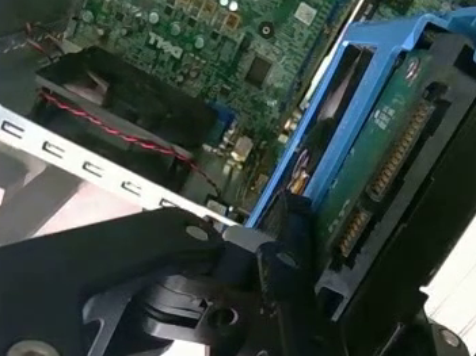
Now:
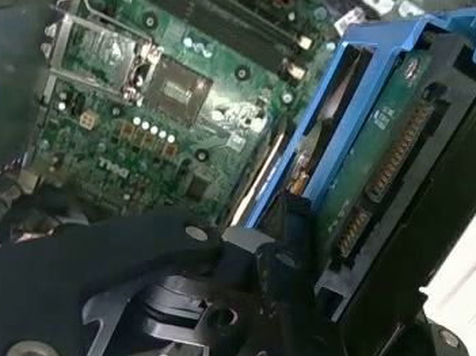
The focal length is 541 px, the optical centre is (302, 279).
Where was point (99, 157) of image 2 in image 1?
[149, 32]
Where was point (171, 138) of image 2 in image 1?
[234, 6]
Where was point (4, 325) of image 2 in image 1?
on the gripper
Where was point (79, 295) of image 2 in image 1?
on the gripper
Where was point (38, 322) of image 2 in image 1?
on the gripper
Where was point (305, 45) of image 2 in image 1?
out of view
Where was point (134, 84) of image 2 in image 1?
out of view
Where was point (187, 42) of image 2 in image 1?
out of view
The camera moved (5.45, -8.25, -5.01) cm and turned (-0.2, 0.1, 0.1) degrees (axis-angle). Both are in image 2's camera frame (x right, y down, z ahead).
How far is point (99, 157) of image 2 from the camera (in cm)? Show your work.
In image 1: (149, 32)
Lens distortion: small
Corrected for the turn = (149, 32) rotated by (0.2, -0.1, -0.1) degrees = (147, 30)
Disparity in y = 30 − 157 = -127 px
Pixels from centre = 30 − 279 = -249 px
Depth = (focal length × move down − pixels from centre × move ahead) ÷ disparity = (541 × (-8.25) − (-249) × (-5.01)) ÷ (-127) = (-4463.25 − 1247.49) ÷ (-127) = -5710.74 ÷ (-127) = 45.0 cm
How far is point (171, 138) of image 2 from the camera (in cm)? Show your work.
In image 1: (234, 6)
Lens distortion: small
Corrected for the turn = (234, 6) rotated by (0.2, -0.1, -0.1) degrees = (232, 4)
Disparity in y = 4 − 138 = -134 px
Pixels from centre = 4 − 279 = -275 px
Depth = (focal length × move down − pixels from centre × move ahead) ÷ disparity = (541 × (-8.25) − (-275) × (-5.01)) ÷ (-134) = (-4463.25 − 1377.75) ÷ (-134) = -5841 ÷ (-134) = 43.6 cm
